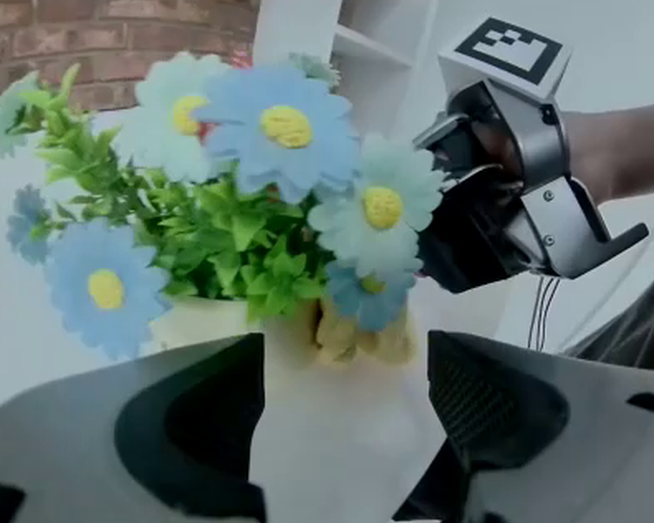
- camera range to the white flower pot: 143 millimeters.
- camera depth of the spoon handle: Not found.
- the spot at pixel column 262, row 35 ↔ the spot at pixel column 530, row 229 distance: 560 millimeters.
